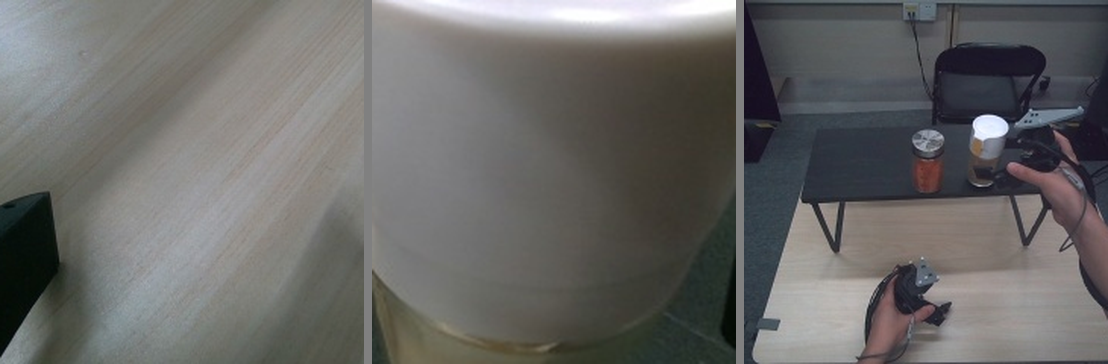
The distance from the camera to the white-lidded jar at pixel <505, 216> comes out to 0.065 metres.
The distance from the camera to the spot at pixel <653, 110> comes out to 0.057 metres.
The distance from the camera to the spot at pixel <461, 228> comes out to 0.068 metres.
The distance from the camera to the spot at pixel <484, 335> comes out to 0.084 metres.
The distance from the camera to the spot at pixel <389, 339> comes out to 0.107 metres.
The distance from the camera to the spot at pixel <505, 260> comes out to 0.070 metres.
